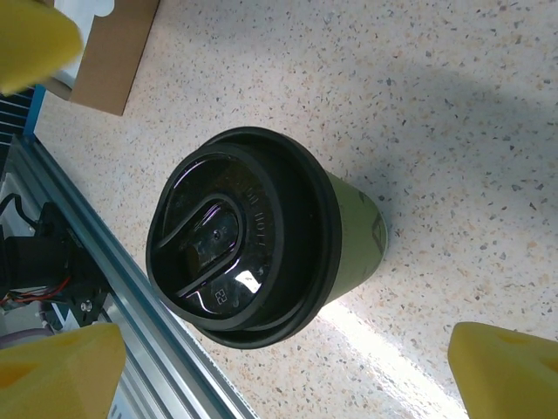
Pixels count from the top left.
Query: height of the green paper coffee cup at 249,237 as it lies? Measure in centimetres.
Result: 12.4 centimeters
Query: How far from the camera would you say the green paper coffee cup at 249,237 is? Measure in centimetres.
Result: 11.8 centimeters
